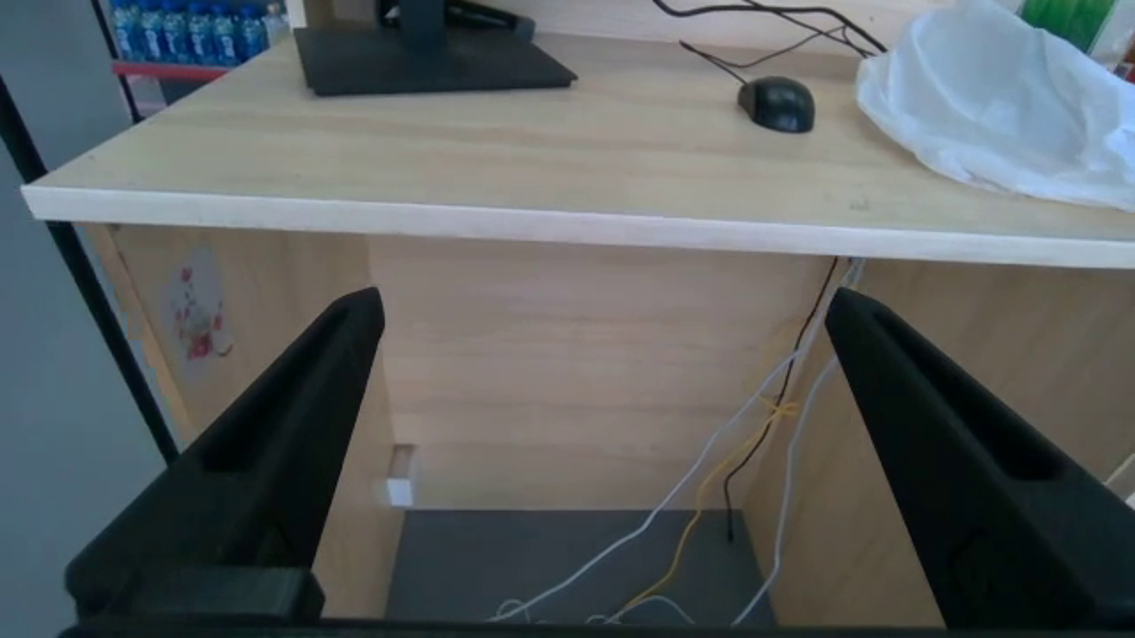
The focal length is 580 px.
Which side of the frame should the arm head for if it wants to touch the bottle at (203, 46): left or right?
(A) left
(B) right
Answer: (A)
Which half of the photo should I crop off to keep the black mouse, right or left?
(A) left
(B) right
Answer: (A)
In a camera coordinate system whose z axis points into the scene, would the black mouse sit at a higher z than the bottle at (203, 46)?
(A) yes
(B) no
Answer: (B)
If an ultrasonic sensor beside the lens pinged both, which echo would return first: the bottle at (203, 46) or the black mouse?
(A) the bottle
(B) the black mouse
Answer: (B)
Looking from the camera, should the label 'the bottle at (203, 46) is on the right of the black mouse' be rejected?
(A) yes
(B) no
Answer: (A)
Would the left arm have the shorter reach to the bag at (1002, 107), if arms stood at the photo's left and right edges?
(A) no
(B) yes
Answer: (A)
